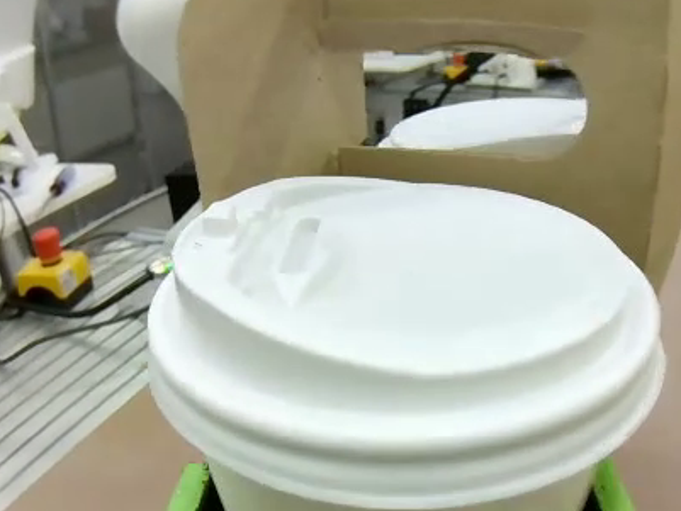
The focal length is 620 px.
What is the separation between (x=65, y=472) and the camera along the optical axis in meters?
0.300

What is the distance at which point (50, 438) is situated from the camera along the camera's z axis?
53.9 centimetres

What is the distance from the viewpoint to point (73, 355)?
67.2cm

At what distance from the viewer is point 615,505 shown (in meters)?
0.103

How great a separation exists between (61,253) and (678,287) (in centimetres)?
72.2

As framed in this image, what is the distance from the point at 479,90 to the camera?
6.551ft

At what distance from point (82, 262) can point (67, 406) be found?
27.1cm

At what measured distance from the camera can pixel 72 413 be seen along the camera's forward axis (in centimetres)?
57.5

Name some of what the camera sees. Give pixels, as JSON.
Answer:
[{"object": "carrier handle", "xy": [252, 46]}]

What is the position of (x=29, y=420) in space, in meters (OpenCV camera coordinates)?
(-0.321, 0.161, 0.564)

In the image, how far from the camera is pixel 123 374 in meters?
0.635

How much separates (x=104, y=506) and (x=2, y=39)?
991 millimetres

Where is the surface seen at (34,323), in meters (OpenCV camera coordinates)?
(-0.403, 0.081, 0.744)

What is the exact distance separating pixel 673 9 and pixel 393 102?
86.80 inches

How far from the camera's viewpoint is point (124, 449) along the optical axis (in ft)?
1.035
